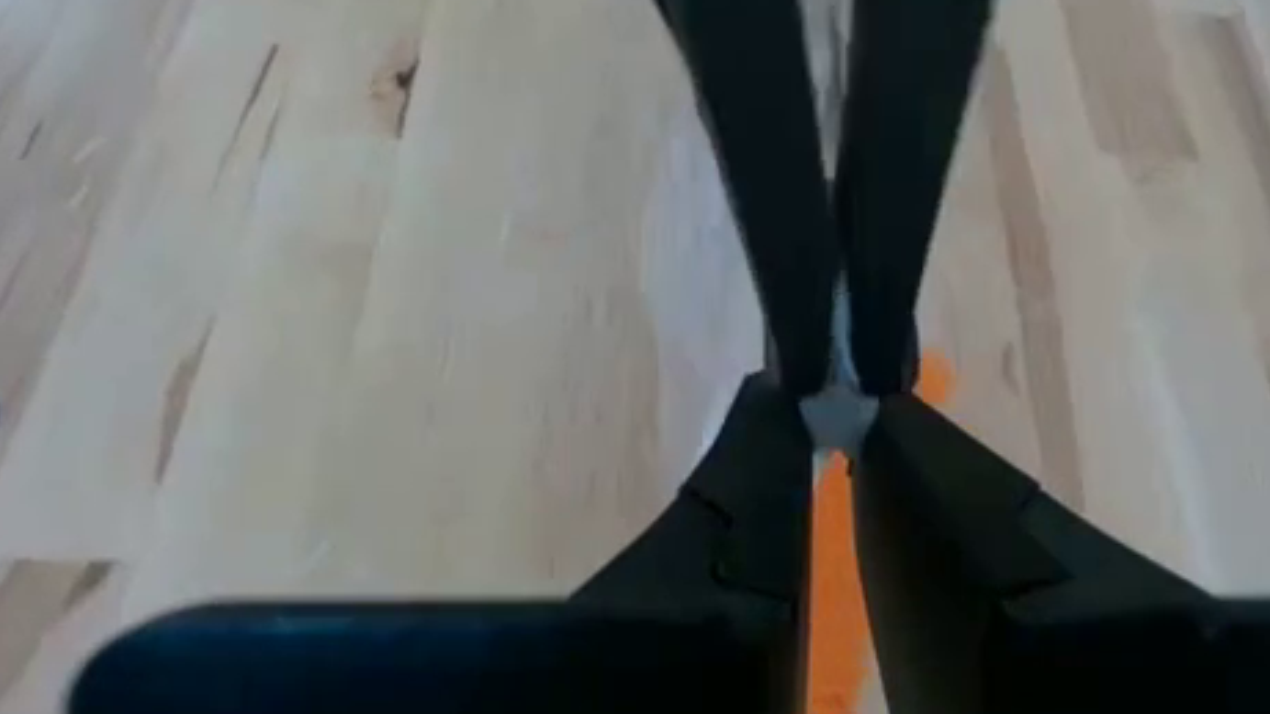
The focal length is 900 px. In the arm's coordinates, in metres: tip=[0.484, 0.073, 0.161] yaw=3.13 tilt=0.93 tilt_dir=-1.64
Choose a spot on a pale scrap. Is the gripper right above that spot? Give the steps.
Pale scrap: at (827, 420)
Where the gripper would land: (829, 426)
Offset right in the image ≈ -0.003 m
Offset up in the image ≈ -0.005 m
Image right, in the arm's axes = (cos(yaw), sin(yaw)) = (cos(3.13), sin(3.13)) = (-1.000, 0.012)
Image up, in the arm's axes = (-sin(yaw), cos(yaw)) = (-0.012, -1.000)
Move = offset right * image right + offset up * image up = -0.003 * (-1.000, 0.012) + (-0.005) * (-0.012, -1.000) = (0.003, 0.005) m
Target = tip + move = (0.484, 0.073) + (0.003, 0.005) = (0.487, 0.078) m
Distance to move = sqrt(0.003^2 + 0.005^2) = 0.006 m
Lined up (within 0.02 m)? 0.006 < 0.02, so yes
